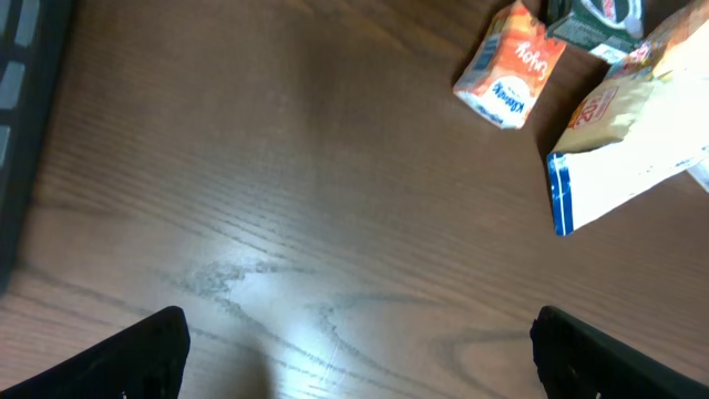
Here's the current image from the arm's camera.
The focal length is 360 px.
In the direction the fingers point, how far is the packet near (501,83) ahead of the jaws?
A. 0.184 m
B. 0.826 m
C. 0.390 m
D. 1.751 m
A. 0.184 m
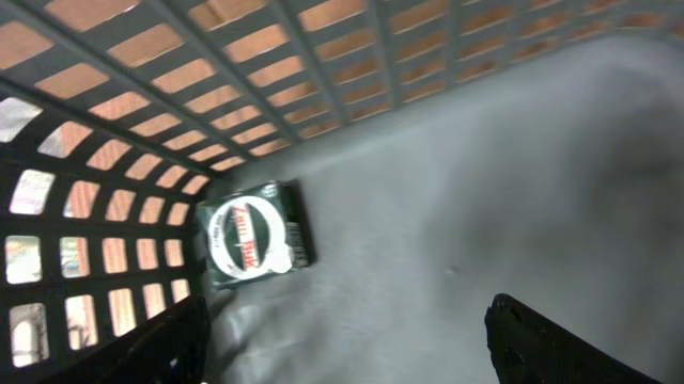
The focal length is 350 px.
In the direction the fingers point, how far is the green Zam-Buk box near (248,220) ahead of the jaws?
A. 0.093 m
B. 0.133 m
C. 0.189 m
B. 0.133 m
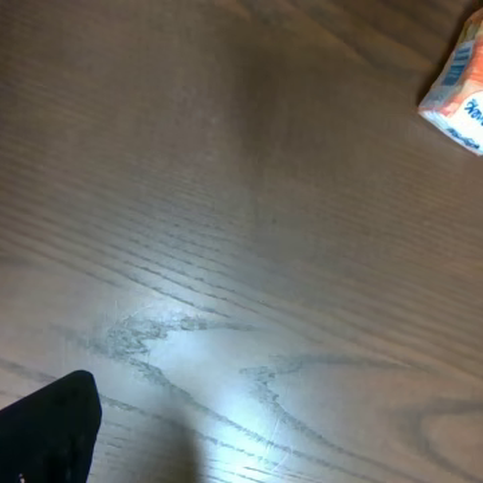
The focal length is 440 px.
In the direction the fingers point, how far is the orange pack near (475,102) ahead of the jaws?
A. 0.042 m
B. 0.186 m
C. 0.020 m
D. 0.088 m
B. 0.186 m
